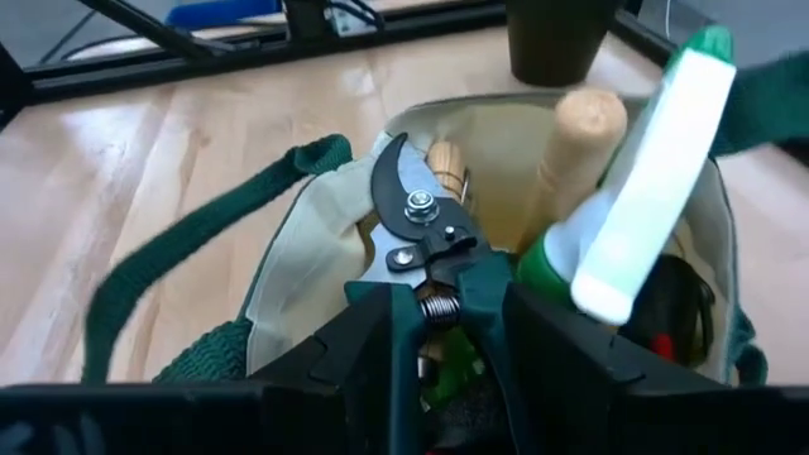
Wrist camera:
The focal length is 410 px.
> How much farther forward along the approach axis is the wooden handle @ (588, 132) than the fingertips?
Approx. 0.007 metres
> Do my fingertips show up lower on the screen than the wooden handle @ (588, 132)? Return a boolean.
True
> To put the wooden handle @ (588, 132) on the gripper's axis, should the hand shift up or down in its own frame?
Up
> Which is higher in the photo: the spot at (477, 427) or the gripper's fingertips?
The gripper's fingertips
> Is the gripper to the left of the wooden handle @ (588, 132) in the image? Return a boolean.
True
